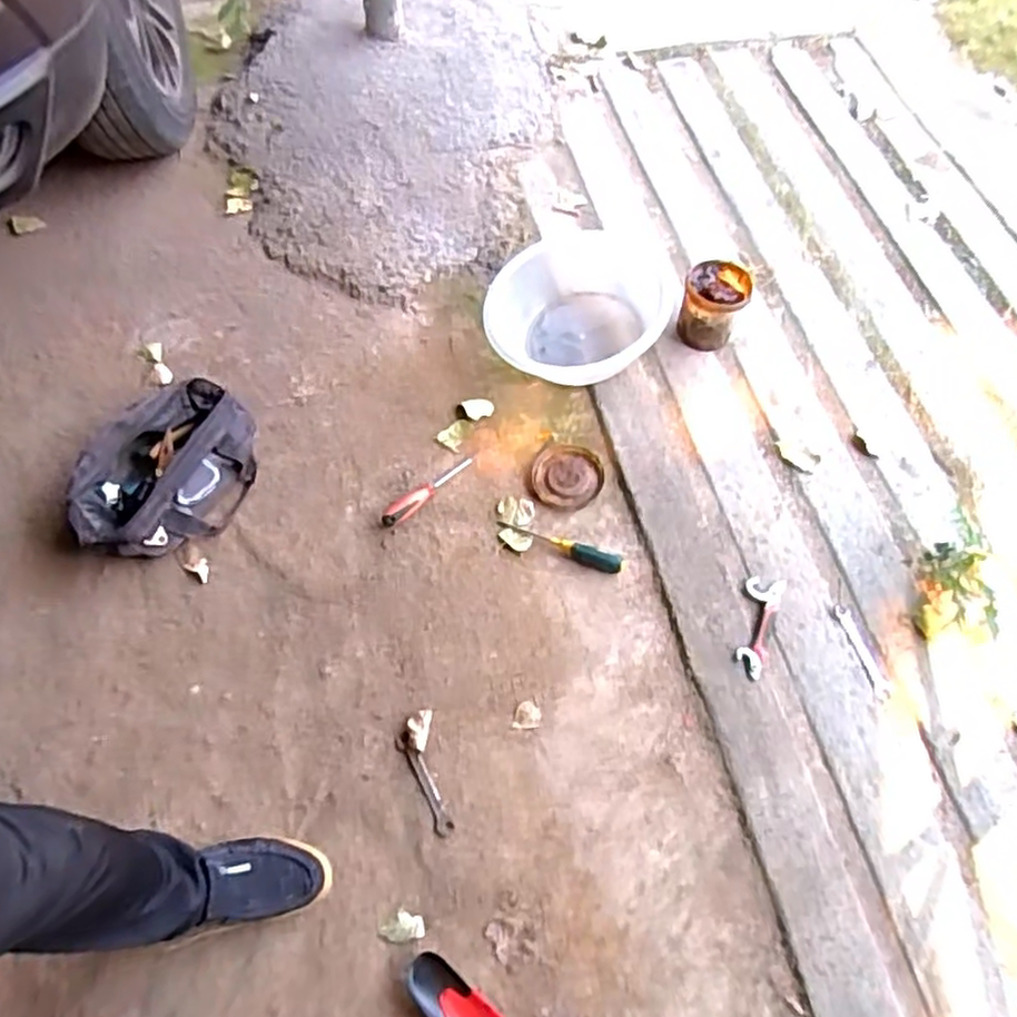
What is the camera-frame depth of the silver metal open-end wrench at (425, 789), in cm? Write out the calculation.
Edge pixels: (402, 732), (447, 837)
Actual size parallel to the image plane ≈ 16.5 cm
Size in pixels = √((447 − 402)² + (837 − 732)²) = 114 px
Focal length ≈ 760 px
Depth = focal length × actual size ÷ size in pixels = 760 × 16.5 ÷ 114 = 110.0 cm
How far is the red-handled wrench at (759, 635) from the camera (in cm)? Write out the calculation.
Edge pixels: (780, 580), (751, 681)
Actual size parallel to the image plane ≈ 16.4 cm
Size in pixels = √((780 − 751)² + (681 − 580)²) = 105 px
Depth = focal length × actual size ÷ size in pixels = 760 × 16.4 ÷ 105 = 118.7 cm
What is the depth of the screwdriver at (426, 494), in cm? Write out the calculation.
Edge pixels: (380, 522), (474, 458)
Actual size parallel to the image plane ≈ 20.0 cm
Size in pixels = √((474 − 380)² + (522 − 458)²) = 114 px
Depth = focal length × actual size ÷ size in pixels = 760 × 20.0 ÷ 114 = 133.3 cm
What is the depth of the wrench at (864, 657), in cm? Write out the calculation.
Edge pixels: (835, 604), (887, 697)
Actual size parallel to the image plane ≈ 16.5 cm
Size in pixels = √((887 − 835)² + (697 − 604)²) = 107 px
Depth = focal length × actual size ÷ size in pixels = 760 × 16.5 ÷ 107 = 117.2 cm
